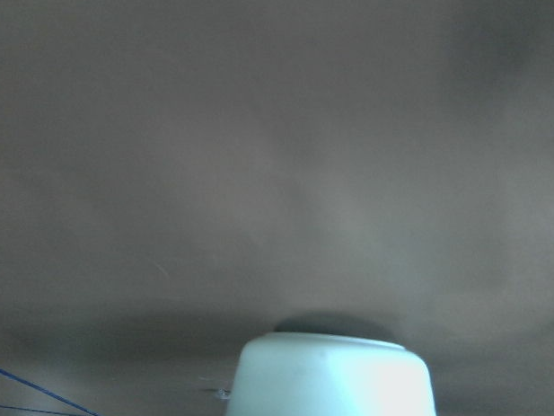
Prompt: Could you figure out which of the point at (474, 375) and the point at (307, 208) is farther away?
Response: The point at (474, 375).

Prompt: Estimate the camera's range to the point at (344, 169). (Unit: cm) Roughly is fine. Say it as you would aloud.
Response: Eight centimetres.

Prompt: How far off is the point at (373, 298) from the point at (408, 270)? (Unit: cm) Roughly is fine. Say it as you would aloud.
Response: Two centimetres.

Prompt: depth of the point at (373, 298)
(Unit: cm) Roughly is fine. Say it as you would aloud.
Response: Twelve centimetres.

